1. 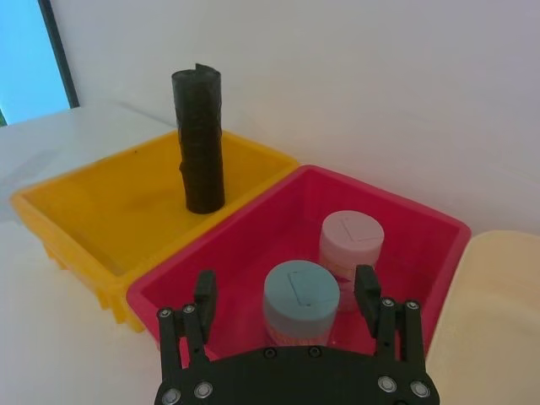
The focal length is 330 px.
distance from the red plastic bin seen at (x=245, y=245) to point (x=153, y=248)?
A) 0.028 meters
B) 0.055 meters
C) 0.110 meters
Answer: C
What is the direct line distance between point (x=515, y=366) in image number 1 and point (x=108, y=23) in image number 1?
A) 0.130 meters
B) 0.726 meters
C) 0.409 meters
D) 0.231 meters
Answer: B
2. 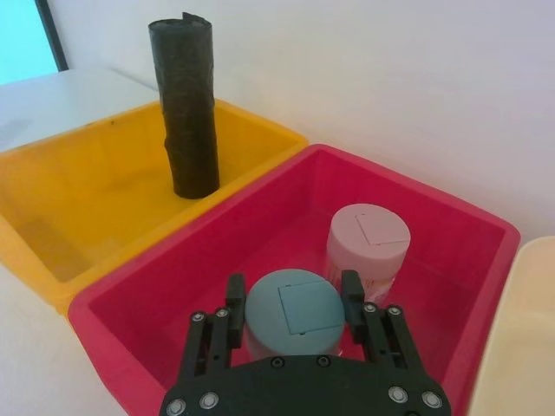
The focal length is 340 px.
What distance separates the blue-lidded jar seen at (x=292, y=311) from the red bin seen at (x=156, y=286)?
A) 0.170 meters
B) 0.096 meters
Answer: B
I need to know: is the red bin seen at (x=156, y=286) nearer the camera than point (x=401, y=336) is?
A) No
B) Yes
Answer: A
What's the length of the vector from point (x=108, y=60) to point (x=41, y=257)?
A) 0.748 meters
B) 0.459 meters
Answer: B
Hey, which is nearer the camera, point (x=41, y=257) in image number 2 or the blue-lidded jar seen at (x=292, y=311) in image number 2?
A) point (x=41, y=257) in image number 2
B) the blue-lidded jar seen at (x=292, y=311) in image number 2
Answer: B
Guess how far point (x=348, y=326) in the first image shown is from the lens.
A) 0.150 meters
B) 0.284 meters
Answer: B
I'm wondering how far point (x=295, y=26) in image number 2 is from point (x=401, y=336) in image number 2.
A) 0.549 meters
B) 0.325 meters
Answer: B
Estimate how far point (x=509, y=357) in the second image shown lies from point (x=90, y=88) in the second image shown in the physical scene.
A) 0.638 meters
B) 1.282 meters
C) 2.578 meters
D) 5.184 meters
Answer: A
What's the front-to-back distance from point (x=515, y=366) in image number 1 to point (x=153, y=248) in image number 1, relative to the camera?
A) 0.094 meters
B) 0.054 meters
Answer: A
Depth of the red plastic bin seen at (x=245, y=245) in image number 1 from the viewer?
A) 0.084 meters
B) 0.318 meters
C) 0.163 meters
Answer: B
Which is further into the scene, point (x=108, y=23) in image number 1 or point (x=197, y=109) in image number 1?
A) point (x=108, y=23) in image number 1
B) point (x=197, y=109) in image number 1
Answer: A
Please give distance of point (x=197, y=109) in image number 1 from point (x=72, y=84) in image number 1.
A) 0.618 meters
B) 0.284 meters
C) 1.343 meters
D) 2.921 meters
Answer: A
